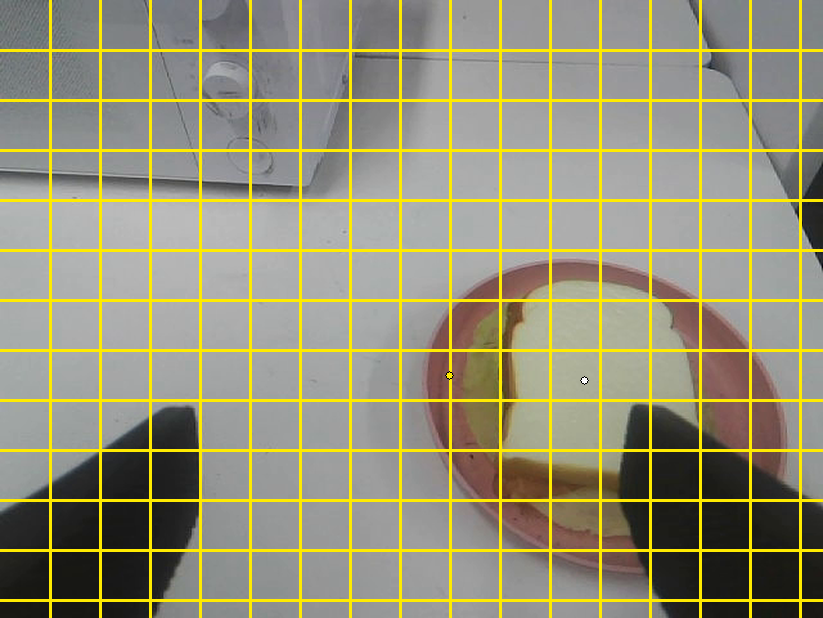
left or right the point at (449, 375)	Right.
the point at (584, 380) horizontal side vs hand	Right.
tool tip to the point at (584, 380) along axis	21.9 centimeters.
